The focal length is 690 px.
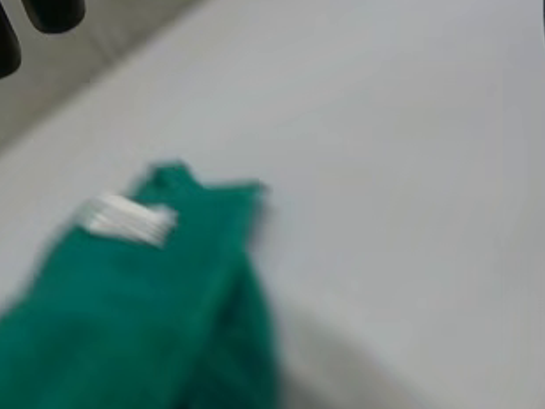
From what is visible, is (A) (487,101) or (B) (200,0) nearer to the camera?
(A) (487,101)

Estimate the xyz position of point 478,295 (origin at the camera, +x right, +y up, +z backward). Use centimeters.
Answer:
(7.8, -3.4, -26.2)

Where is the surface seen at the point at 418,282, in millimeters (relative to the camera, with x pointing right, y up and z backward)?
(59, -32, -280)

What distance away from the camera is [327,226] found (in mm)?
333

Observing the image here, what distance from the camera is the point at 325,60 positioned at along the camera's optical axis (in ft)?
1.55

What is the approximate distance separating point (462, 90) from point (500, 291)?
0.15 meters

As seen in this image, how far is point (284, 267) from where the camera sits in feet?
1.06

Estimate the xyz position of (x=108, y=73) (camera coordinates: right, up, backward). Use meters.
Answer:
(-0.160, 0.128, -0.679)

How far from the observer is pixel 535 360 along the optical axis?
230 millimetres

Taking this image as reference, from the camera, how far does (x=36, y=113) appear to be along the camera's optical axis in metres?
0.70

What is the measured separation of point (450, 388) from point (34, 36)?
0.59 metres

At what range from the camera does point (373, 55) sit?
0.45 metres

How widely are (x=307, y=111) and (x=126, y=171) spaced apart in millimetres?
141

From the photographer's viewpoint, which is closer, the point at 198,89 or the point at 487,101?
the point at 487,101

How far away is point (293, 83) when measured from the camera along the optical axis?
463 millimetres

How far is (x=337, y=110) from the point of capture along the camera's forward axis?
1.350 ft

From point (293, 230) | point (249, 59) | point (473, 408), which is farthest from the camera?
point (249, 59)

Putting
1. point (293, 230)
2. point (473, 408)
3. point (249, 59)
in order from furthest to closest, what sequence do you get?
point (249, 59)
point (293, 230)
point (473, 408)

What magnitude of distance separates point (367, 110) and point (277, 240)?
10.5 centimetres

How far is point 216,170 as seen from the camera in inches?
16.58

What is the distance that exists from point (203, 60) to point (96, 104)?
11.4 cm

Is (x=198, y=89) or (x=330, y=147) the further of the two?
(x=198, y=89)

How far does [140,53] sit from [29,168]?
0.17m
